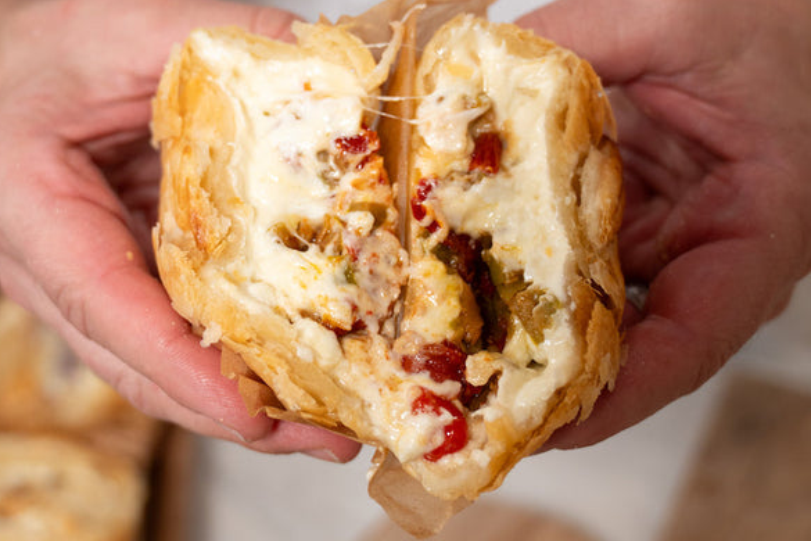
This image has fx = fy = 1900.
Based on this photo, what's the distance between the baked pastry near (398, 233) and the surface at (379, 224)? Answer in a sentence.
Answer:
Measured in 3D, the distance from the baked pastry near (398, 233) to the surface at (379, 224) is 0.2 inches.
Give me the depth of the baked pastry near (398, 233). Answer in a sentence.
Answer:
The camera sees the baked pastry near (398, 233) at a depth of 16.8 inches.
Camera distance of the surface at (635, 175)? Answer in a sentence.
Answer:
The surface at (635, 175) sits 20.4 inches from the camera.
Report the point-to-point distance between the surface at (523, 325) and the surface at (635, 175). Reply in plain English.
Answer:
Straight-line distance, the surface at (523, 325) to the surface at (635, 175): 4.7 inches.
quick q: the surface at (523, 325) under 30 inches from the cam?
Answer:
Yes.
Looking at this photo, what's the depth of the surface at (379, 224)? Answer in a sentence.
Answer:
The depth of the surface at (379, 224) is 16.7 inches.
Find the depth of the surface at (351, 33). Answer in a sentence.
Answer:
The camera sees the surface at (351, 33) at a depth of 17.3 inches.
